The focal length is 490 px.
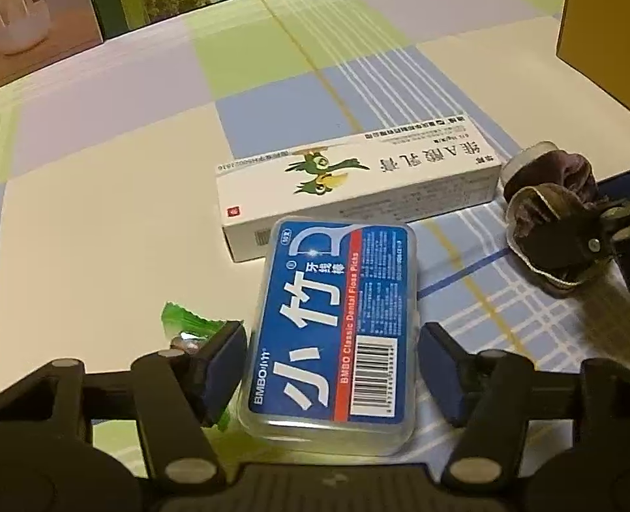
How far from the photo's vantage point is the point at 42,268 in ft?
0.72

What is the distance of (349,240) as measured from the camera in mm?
171

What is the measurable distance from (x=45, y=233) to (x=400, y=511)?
9.49 inches

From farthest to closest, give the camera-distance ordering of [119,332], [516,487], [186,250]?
1. [186,250]
2. [119,332]
3. [516,487]

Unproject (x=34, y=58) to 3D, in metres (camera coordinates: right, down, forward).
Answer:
(-0.240, -0.161, 0.338)

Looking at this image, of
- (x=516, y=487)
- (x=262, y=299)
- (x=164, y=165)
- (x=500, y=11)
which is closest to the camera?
(x=516, y=487)

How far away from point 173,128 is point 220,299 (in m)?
0.13

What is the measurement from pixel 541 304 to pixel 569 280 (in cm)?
1.7

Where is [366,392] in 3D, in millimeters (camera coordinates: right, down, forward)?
(15, 41, 141)

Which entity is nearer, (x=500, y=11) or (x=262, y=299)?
(x=262, y=299)

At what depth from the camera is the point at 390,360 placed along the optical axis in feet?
0.48

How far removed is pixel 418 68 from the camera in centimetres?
29.9

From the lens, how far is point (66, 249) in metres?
0.23

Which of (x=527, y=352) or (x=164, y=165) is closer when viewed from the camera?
(x=527, y=352)

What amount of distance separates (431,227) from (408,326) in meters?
0.08

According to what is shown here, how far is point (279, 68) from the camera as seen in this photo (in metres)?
0.31

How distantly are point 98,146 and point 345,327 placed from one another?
20.8cm

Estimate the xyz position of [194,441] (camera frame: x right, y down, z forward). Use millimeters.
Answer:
(-19, 29, 71)

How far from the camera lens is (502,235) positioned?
21.3 cm

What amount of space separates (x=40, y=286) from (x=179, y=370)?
0.15 meters

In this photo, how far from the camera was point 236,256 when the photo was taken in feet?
0.69

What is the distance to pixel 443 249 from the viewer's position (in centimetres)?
21.2
